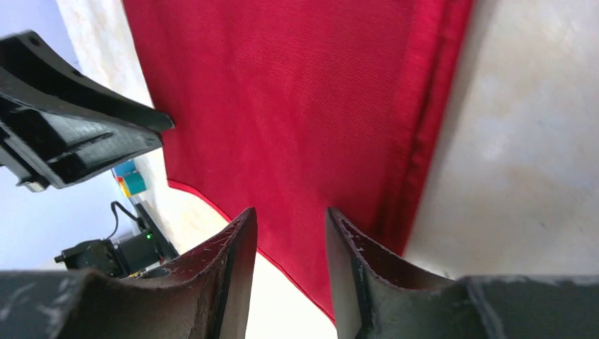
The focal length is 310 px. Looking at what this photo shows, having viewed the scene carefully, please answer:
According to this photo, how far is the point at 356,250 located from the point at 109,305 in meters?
0.069

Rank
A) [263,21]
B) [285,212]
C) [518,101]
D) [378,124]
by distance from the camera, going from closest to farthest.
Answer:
[518,101], [378,124], [263,21], [285,212]

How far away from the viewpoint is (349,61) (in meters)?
0.108

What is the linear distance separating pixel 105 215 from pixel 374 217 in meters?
0.876

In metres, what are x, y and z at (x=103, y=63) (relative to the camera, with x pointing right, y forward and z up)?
(-0.270, 0.415, 0.149)

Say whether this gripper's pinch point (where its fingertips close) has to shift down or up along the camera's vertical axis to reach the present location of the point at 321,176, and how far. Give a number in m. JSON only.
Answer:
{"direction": "up", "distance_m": 0.018}

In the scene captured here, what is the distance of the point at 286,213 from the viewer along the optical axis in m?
0.180

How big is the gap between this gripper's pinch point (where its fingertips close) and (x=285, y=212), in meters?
0.031

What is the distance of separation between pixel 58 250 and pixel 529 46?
0.977m

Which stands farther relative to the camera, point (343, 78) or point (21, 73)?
point (21, 73)

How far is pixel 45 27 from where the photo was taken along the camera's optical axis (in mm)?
552

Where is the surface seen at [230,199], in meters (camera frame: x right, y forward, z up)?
(-0.054, 0.237, -0.022)

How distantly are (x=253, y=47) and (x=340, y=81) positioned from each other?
2.27 inches

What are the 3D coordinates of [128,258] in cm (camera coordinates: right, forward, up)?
(-30.2, 53.3, -15.2)

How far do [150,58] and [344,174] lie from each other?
19.7 cm

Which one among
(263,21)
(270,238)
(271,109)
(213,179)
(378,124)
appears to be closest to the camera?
(378,124)

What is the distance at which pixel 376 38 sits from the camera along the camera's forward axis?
9.7cm

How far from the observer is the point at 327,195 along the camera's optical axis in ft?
0.477

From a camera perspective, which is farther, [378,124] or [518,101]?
[378,124]

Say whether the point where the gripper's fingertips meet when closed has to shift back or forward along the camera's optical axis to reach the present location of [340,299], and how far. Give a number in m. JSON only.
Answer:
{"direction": "back", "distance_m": 0.052}

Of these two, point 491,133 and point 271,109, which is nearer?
point 491,133

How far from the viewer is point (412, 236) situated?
11.7cm

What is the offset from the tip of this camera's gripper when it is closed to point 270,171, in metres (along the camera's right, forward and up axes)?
(-0.013, 0.028, 0.021)

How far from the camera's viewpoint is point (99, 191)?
77.0 centimetres

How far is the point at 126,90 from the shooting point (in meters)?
0.374

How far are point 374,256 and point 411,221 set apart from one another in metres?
0.033

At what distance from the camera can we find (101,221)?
2.635ft
